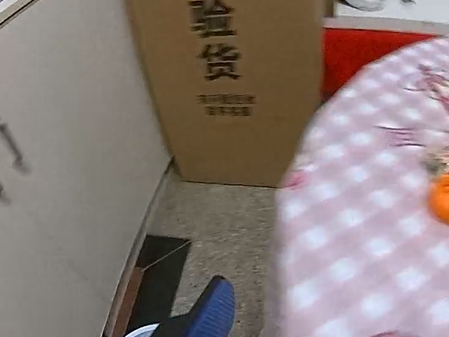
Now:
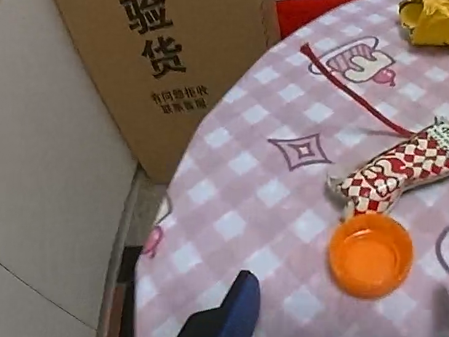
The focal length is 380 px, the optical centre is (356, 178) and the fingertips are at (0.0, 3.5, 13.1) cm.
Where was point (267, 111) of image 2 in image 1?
[375, 108]
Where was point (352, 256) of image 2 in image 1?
[444, 198]
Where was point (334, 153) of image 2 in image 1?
[425, 140]
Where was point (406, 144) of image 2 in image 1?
out of view
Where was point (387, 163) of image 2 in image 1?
out of view
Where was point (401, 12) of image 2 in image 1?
out of view
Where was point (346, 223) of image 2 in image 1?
[439, 179]
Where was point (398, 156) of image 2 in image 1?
out of view
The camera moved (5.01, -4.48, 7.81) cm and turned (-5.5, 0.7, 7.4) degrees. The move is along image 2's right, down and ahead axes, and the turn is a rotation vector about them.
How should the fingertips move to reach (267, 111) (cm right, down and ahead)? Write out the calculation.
In image 1: (375, 108)
Lens distortion: small
With the camera's turn undone = (375, 108) rotated by (5.5, -0.7, -7.4) degrees = (359, 68)
Parallax in x = 359 - 267 = 92 px
Pixels from centre = 359 - 356 = 3 px
Depth = (focal length * move right - pixels from centre * move ahead) / parallax = (380 * 5.01 - 3 * 7.81) / 92 = (1903.8 - 23.43) / 92 = 1880.37 / 92 = 20.4 cm
Right of the camera: about -4.9 cm
Down from the camera: about -3.8 cm
From the fingertips = (right, down, depth) - fingertips = (-4.9, -3.8, 20.4) - (0.0, 3.5, 13.1) = (-4.9, -7.3, 7.3) cm
Between the fingers? no
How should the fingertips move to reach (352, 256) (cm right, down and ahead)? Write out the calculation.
In image 1: (444, 198)
Lens distortion: small
With the camera's turn undone = (444, 198) rotated by (5.5, -0.7, -7.4) degrees = (439, 150)
Parallax in y = 150 - 256 = -106 px
Pixels from centre = 150 - 178 = -28 px
Depth = (focal length * move down - pixels from centre * move ahead) / parallax = (380 * (-4.48) - (-28) * 7.81) / (-106) = (-1702.4 - (-218.68)) / (-106) = -1483.72 / (-106) = 14.0 cm
Right of the camera = (x - centre x) * depth / focal length = (352 - 356) * 14.0 / 380 = -0.1 cm
Down from the camera = (y - centre y) * depth / focal length = (256 - 178) * 14.0 / 380 = 2.9 cm
From the fingertips = (right, down, depth) - fingertips = (-0.1, 2.9, 14.0) - (0.0, 3.5, 13.1) = (-0.1, -0.6, 0.9) cm
Between the fingers? maybe
